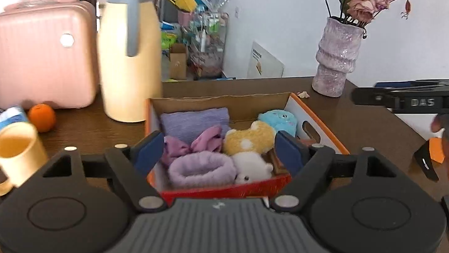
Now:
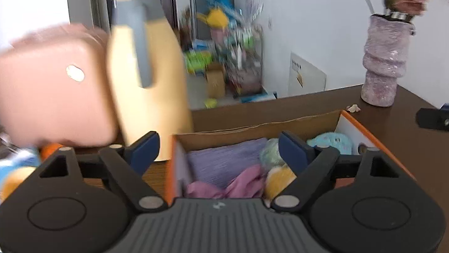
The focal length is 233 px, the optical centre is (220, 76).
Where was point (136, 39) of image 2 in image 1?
[129, 14]
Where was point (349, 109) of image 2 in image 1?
[299, 94]
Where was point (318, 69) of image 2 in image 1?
[277, 60]
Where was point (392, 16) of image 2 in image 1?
[347, 20]
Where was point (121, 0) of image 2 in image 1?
out of view
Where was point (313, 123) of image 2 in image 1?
[266, 100]
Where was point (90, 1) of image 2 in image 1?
out of view
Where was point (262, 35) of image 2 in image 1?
[228, 22]
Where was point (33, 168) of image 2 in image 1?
[23, 124]
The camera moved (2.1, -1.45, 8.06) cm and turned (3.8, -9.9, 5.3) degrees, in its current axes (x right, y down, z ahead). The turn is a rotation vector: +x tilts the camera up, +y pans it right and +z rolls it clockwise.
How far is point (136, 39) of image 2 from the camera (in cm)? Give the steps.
Match in image 1: (129, 14)
Lens distortion: too large to triangulate
Depth ≈ 29.4 cm
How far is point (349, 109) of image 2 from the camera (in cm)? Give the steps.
Match in image 1: (299, 94)
Lens distortion: too large to triangulate
Depth ≈ 53.3 cm
